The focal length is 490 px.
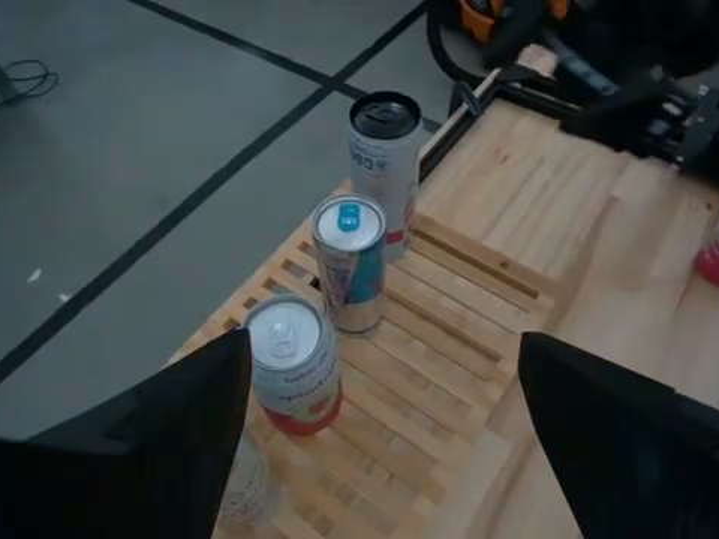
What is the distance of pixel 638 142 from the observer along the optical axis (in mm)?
387

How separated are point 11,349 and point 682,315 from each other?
1.789m

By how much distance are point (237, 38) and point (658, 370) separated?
2.516 metres

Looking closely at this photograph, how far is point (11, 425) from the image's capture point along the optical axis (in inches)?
54.58

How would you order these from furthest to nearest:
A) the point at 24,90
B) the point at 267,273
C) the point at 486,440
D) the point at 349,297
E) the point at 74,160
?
the point at 24,90 > the point at 74,160 > the point at 486,440 > the point at 267,273 > the point at 349,297

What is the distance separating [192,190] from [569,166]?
59.12 inches

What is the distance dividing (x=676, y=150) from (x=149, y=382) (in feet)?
2.932

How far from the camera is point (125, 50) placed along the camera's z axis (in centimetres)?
242.9

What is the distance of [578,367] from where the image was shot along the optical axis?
8.6cm

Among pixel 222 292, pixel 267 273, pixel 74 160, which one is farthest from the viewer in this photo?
pixel 74 160

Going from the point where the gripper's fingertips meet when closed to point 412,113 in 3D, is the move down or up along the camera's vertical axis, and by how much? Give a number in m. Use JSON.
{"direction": "up", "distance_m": 0.137}

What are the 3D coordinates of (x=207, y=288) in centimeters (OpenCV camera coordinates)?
(-51.9, 6.4, 164.3)

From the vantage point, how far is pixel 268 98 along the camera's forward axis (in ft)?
7.248

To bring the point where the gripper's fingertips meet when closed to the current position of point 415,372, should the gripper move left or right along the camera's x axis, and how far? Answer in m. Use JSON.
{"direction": "right", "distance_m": 0.039}

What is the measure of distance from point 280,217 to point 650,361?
141.8 centimetres

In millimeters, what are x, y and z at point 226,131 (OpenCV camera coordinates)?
(-574, -598, 2087)

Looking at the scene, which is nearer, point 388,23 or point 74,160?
point 74,160

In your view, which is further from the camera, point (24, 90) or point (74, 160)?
point (24, 90)

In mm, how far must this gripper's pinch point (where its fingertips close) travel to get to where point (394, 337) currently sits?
324

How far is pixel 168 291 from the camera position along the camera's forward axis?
1640mm

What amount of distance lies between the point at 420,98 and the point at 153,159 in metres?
1.184

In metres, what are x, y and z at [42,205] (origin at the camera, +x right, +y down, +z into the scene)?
(-1.235, -0.248, 1.859)

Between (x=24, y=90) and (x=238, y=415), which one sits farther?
(x=24, y=90)

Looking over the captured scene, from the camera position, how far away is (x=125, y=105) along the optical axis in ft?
7.181

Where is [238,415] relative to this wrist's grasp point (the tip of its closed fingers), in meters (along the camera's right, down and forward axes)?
(-0.032, 0.009, -0.015)

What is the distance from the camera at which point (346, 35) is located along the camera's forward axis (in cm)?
247.7

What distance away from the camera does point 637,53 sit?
382mm
